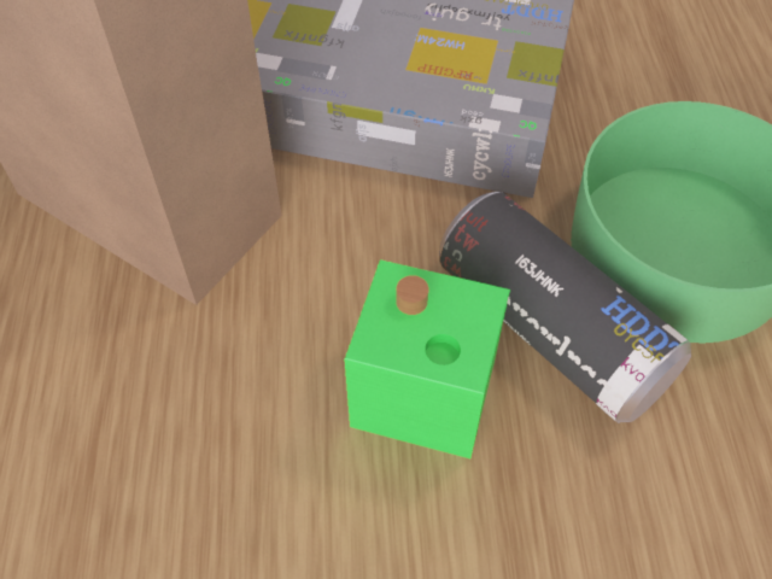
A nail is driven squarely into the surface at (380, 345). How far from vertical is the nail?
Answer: around 0 degrees
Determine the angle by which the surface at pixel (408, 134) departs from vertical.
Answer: around 0 degrees
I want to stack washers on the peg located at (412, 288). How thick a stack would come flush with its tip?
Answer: around 1.0 cm
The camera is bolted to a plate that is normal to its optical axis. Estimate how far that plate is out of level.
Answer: around 34 degrees
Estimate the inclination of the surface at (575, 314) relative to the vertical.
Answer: around 61 degrees
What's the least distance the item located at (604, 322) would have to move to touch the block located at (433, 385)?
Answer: around 1.2 cm
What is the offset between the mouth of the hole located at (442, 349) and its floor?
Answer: around 0.7 cm
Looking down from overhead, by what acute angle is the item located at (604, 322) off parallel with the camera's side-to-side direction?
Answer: around 48 degrees
